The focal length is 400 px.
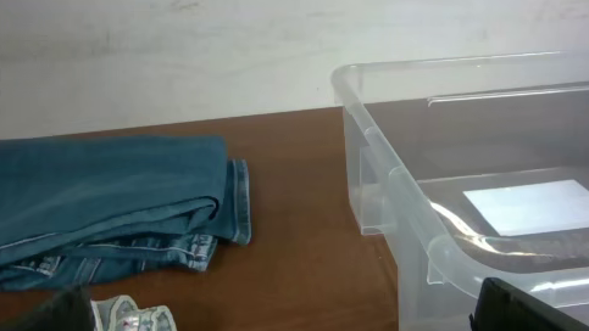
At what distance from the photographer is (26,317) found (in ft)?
0.240

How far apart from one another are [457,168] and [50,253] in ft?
1.288

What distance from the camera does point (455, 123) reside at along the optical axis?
402mm

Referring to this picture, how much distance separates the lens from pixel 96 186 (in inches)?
15.15

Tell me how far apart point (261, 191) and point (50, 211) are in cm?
20.3

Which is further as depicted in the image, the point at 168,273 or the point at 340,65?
the point at 340,65

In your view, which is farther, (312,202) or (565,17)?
(565,17)

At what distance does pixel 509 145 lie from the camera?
0.422 metres

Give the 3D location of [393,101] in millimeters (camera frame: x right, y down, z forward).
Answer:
(95, -62, 383)

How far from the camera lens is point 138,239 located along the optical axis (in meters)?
0.322

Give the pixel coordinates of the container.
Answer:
[415,202]

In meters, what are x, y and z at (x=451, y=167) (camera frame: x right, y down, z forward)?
(0.169, 0.002, 0.428)

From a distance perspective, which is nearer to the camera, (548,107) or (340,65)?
(548,107)

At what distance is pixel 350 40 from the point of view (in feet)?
1.948

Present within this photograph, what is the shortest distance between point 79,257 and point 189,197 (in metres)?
0.097

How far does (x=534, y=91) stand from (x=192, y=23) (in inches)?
16.89

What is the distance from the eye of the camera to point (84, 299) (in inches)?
3.60

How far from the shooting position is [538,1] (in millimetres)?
611
